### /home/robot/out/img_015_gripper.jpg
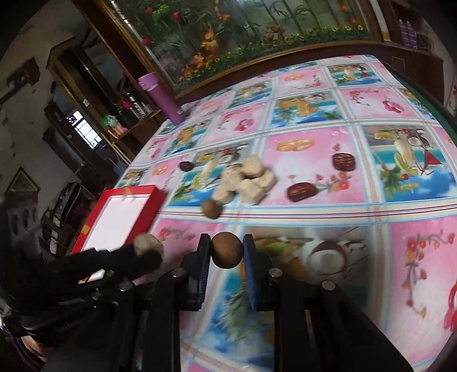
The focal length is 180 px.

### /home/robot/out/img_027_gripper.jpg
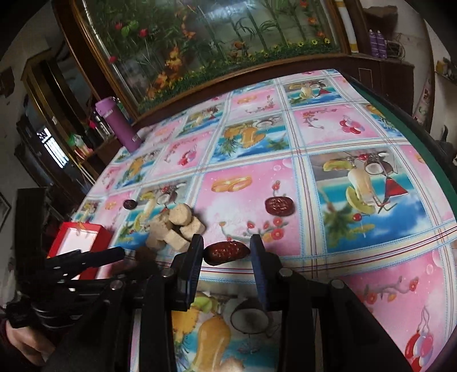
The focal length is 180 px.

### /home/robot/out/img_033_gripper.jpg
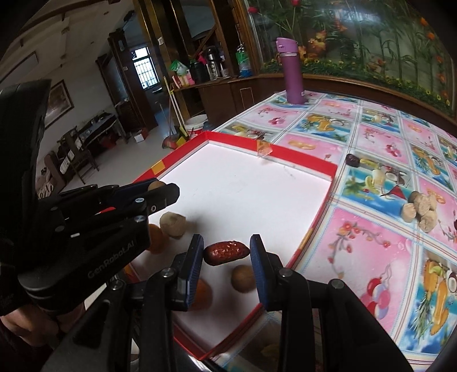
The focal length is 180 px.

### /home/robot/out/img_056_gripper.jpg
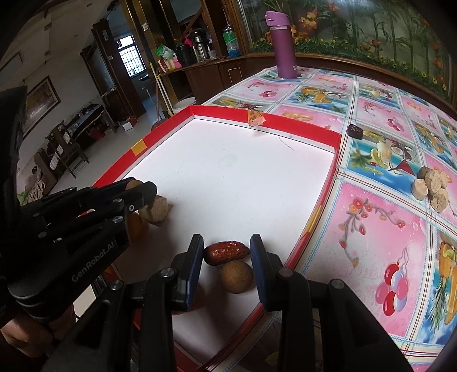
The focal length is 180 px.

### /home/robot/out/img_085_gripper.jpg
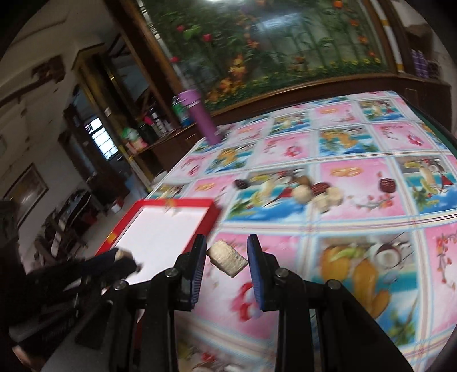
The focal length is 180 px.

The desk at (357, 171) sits 217 mm from the camera.
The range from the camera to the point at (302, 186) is 227 mm.
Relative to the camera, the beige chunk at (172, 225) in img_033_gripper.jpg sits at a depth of 185 mm.
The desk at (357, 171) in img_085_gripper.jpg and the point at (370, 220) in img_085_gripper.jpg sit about 97 mm from each other.
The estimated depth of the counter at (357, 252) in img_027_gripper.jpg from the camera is 107 mm.
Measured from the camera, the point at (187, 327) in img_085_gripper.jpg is 155 mm away.
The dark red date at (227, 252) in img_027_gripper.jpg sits 115 mm from the camera.
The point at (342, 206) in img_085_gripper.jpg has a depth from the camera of 191 mm.
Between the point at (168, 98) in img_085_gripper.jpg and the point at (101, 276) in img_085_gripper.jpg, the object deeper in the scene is the point at (168, 98) in img_085_gripper.jpg.
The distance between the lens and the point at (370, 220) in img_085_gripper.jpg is 155 mm.
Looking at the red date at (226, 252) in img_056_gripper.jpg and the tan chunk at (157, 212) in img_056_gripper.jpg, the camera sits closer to the red date.
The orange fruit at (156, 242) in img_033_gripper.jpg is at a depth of 184 mm.
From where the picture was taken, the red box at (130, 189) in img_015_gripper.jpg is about 327 mm away.
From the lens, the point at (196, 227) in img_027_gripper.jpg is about 178 mm away.
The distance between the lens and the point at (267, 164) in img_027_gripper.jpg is 220 mm.
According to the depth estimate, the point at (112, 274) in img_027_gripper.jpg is 192 mm from the camera.
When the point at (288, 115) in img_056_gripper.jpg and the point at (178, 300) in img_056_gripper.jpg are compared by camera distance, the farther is the point at (288, 115) in img_056_gripper.jpg.
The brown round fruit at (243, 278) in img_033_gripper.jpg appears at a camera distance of 139 mm.
